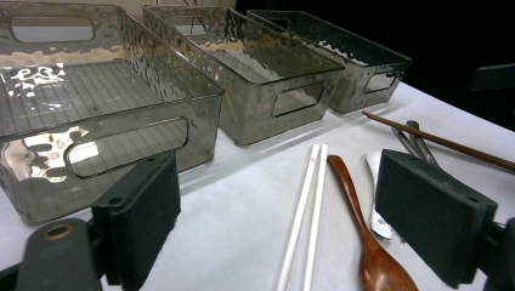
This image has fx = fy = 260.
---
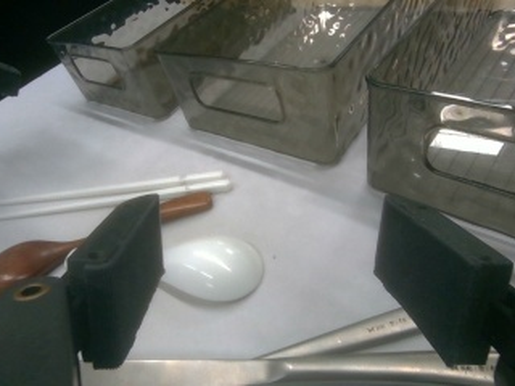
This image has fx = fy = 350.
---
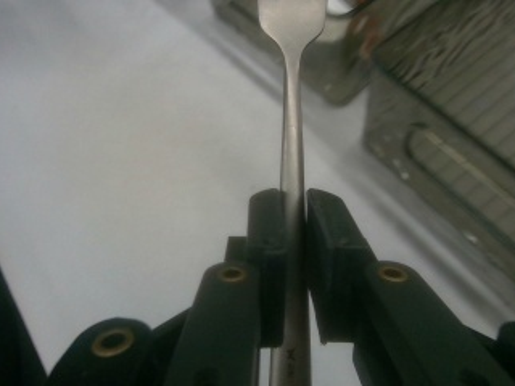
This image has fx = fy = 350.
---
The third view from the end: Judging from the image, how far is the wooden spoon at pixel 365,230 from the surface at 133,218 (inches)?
7.9

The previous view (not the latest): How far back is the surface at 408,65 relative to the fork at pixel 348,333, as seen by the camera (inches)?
1.7

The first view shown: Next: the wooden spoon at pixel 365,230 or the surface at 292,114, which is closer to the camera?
wooden spoon at pixel 365,230

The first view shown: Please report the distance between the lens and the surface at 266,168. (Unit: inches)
10.5

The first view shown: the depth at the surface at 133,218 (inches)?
2.5

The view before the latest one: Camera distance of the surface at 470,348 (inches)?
2.9

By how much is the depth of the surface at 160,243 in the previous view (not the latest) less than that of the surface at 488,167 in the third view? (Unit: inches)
1.7

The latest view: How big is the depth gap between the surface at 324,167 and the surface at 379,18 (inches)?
1.5

